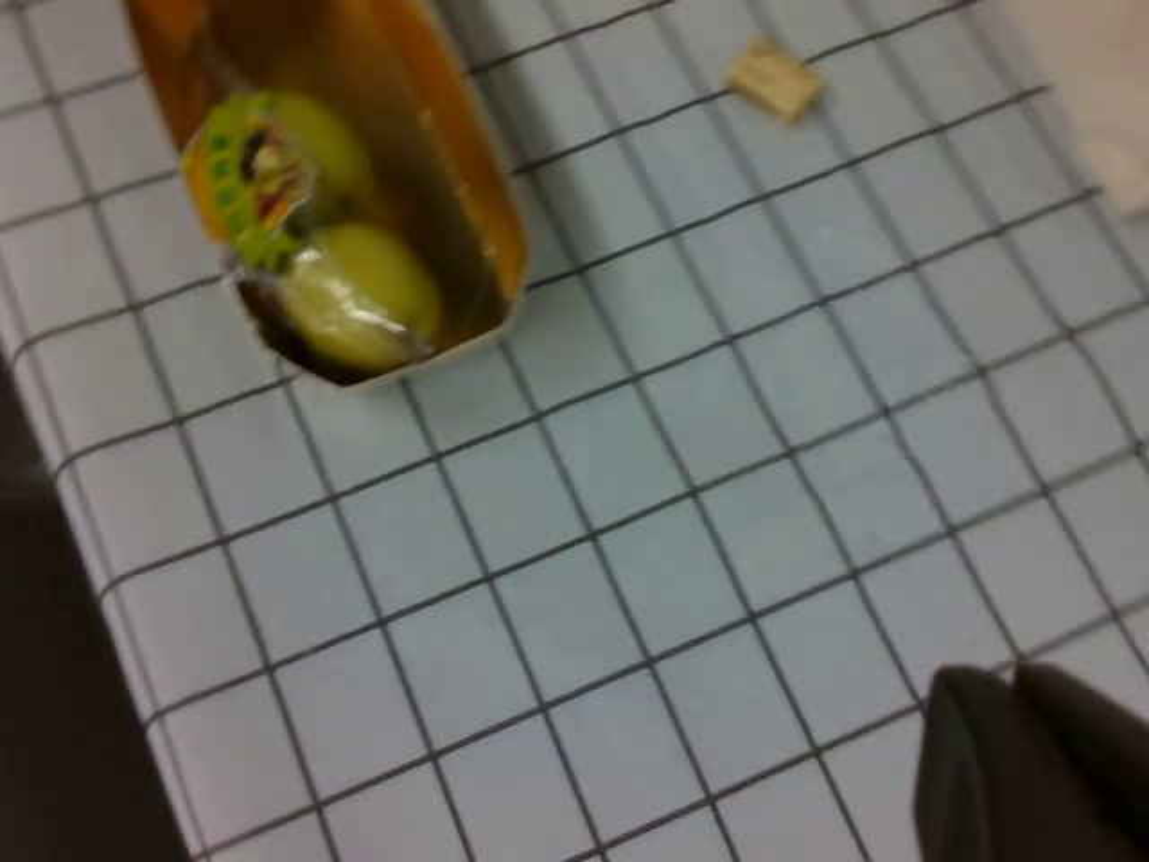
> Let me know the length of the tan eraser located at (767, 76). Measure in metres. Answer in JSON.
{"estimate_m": 0.036}
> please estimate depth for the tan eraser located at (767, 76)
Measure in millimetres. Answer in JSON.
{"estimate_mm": 450}
